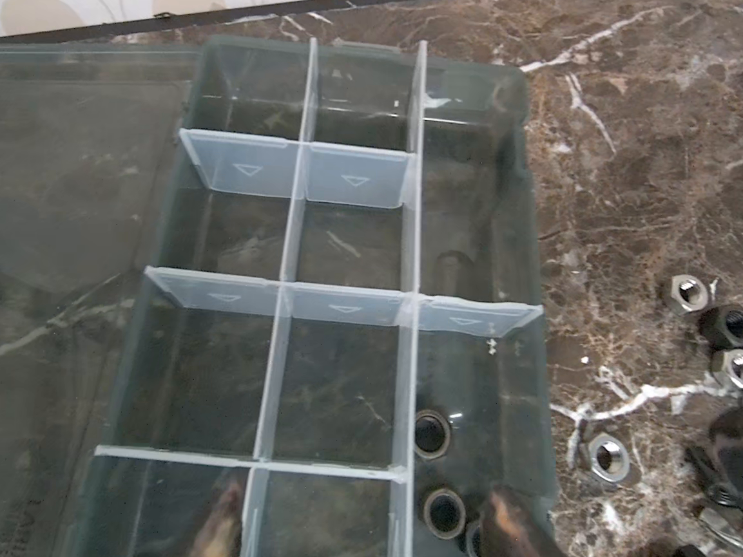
I need to move sideways to line up with the black nut at 728,325, and the move is 22 centimeters right.
Along the tool axis, the black nut at 728,325 sits beyond the tool tip by 16 centimeters.
Straight-line range from the fingertips to the silver nut at 733,366: 27 centimeters.
